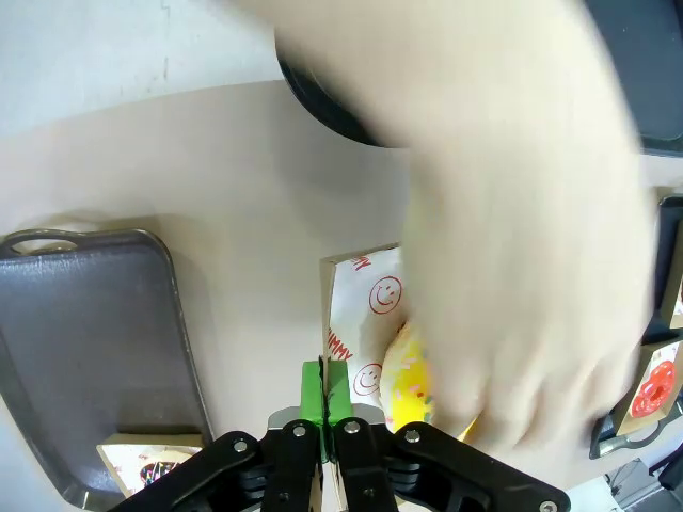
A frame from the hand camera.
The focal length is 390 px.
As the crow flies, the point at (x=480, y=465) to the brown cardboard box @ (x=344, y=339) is eighty-five millimetres.
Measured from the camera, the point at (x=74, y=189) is two hundred ninety millimetres away.
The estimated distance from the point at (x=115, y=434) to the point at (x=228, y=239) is two hundred seventy-three millimetres.
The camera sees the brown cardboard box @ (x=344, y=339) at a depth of one hundred fifty-eight millimetres.
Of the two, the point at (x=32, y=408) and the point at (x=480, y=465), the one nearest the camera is the point at (x=480, y=465).
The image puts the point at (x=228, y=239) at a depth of three hundred twenty millimetres.
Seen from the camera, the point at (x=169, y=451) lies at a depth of three hundred fifty-three millimetres.
